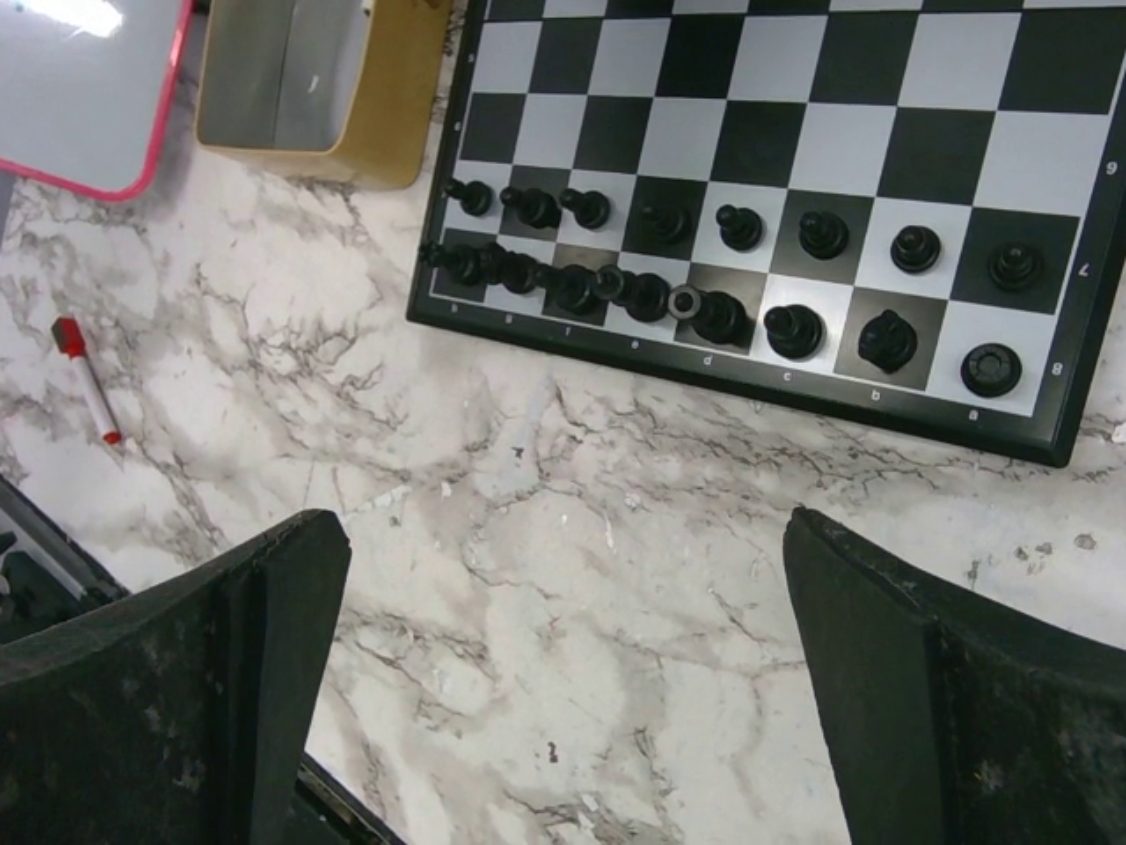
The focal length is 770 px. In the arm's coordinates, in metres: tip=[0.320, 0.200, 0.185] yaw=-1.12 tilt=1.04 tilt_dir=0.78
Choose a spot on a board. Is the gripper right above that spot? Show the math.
Board: pixel (954, 118)
Where the gripper would land: (785, 505)
Gap right in the image ≈ 0.067 m
Gap up in the image ≈ 0.130 m
Image right, in the arm's axes = (cos(yaw), sin(yaw)) = (cos(-1.12), sin(-1.12)) = (0.436, -0.900)
Image up, in the arm's axes = (-sin(yaw), cos(yaw)) = (0.900, 0.436)
Move = gap right × image right + gap up × image up = 0.067 × (0.436, -0.900) + 0.130 × (0.900, 0.436) = (0.146, -0.004) m
New position = tip + move = (0.320, 0.200) + (0.146, -0.004) = (0.466, 0.196) m
Distance to move = √(0.146² + (-0.004)²) = 0.146 m
Lined up (within 0.02 m)? 0.146 ≥ 0.02, so no
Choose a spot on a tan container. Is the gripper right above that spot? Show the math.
Tan container: pixel (322, 66)
Where the gripper would land: (785, 505)
Gap right in the image ≈ -0.245 m
Gap up in the image ≈ 0.242 m
Image right, in the arm's axes = (cos(yaw), sin(yaw)) = (cos(-1.12), sin(-1.12)) = (0.436, -0.900)
Image up, in the arm's axes = (-sin(yaw), cos(yaw)) = (0.900, 0.436)
Move = gap right × image right + gap up × image up = -0.245 × (0.436, -0.900) + 0.242 × (0.900, 0.436) = (0.111, 0.326) m
New position = tip + move = (0.320, 0.200) + (0.111, 0.326) = (0.431, 0.526) m
Distance to move = √(0.111² + 0.326²) = 0.344 m
Lined up (within 0.02 m)? 0.344 ≥ 0.02, so no
